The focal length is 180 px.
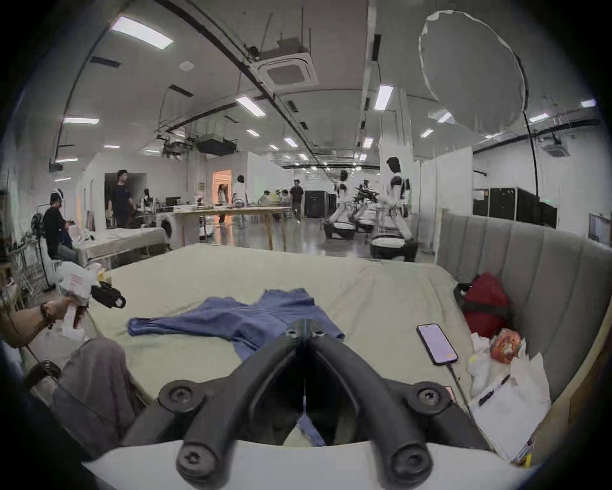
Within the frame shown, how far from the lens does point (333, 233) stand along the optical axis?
395.2 cm

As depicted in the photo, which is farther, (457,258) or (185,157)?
(185,157)

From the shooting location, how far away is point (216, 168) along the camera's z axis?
7149 mm

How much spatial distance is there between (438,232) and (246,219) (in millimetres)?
6739

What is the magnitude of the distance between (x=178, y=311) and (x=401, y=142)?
261.58 inches

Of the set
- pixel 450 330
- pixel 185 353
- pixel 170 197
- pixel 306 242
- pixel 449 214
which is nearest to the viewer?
pixel 185 353

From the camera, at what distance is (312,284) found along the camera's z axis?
0.781m

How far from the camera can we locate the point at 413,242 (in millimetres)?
2264

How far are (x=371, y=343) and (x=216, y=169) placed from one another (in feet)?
28.877

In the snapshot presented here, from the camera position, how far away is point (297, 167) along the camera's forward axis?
844.5 cm

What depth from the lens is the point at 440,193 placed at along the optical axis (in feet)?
8.220

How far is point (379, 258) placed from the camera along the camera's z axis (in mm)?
2460

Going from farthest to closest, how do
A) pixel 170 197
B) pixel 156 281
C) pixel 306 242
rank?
pixel 170 197 → pixel 306 242 → pixel 156 281

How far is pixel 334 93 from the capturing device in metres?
5.123

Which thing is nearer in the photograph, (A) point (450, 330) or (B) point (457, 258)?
(A) point (450, 330)

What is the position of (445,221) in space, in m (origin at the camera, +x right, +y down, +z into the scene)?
(0.858, -0.143, 0.891)

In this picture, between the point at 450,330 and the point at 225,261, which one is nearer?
the point at 450,330

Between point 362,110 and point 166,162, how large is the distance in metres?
8.068

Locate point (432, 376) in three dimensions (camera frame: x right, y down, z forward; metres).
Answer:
(0.289, 0.300, 0.274)

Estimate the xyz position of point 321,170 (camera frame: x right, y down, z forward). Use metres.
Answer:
(0.747, -3.634, 8.281)

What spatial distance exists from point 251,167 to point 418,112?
7327mm

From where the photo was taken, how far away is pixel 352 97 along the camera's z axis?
5217mm

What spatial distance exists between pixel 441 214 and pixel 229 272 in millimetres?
1333
